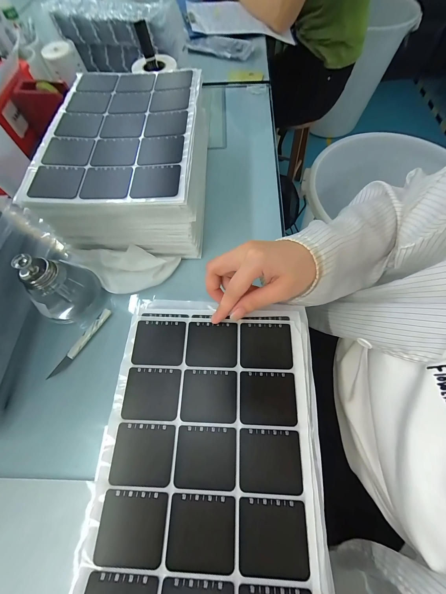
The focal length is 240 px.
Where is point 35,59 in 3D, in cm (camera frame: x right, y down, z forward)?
(-40.4, -51.1, 51.2)

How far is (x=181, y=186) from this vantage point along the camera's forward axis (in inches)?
10.81

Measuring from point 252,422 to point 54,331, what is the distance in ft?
0.99

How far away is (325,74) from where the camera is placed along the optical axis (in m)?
0.82

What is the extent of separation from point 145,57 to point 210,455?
0.64 meters

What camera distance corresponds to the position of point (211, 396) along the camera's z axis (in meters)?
0.24

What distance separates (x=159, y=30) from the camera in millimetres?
487

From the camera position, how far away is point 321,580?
185 mm

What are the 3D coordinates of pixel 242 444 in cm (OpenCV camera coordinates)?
(1.8, 13.9, 22.5)

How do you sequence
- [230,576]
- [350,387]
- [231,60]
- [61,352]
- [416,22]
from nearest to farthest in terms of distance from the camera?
[230,576] < [350,387] < [61,352] < [231,60] < [416,22]

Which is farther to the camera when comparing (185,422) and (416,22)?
(416,22)

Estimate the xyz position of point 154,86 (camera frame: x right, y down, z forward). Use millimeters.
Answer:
(-102, -316, 357)

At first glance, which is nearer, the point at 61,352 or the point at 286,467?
the point at 286,467

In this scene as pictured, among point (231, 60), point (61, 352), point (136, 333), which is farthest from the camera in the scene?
point (231, 60)

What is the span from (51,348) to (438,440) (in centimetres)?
45.3

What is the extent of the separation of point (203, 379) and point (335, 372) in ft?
0.70

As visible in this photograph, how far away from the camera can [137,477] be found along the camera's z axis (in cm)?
21.5

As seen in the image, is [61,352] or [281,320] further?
[61,352]

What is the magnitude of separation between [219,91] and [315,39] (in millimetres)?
539

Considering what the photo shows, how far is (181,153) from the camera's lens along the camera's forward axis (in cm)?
29.4

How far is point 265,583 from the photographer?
7.26 inches

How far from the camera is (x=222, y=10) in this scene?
69.8cm

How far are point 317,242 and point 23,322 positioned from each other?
1.243ft
